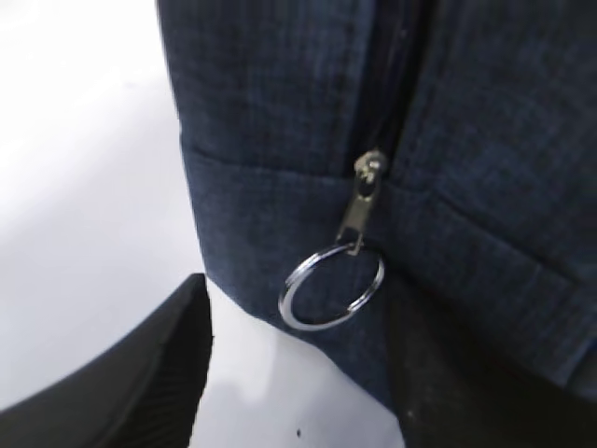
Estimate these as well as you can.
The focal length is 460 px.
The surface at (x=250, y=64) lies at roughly 3 inches from the camera.
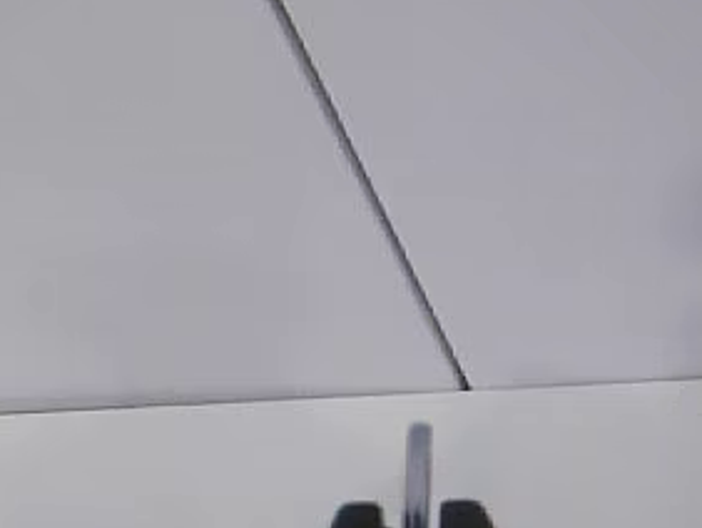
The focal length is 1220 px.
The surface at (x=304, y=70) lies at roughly 13 inches from the camera.
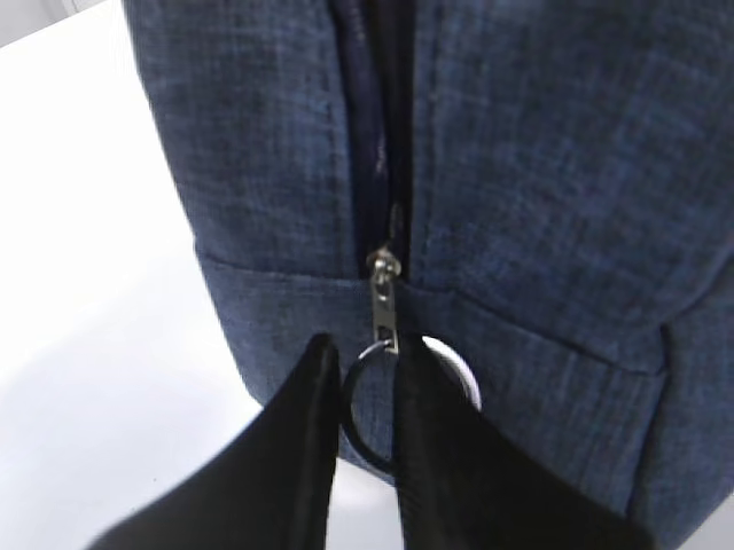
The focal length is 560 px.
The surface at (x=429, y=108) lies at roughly 3 inches from the camera.
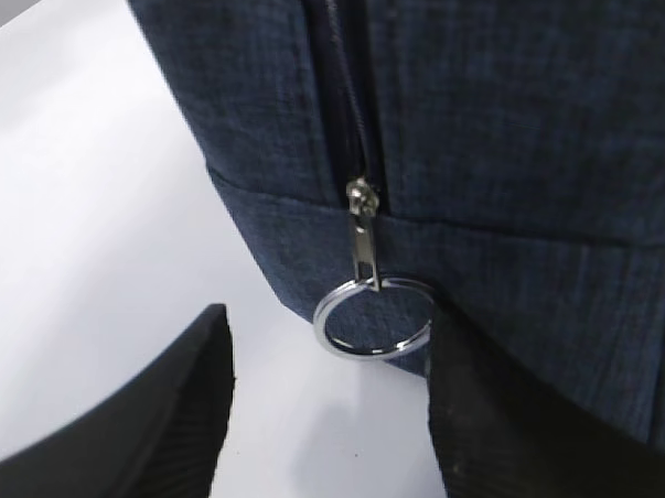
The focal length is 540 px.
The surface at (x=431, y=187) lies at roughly 4 inches from the camera.
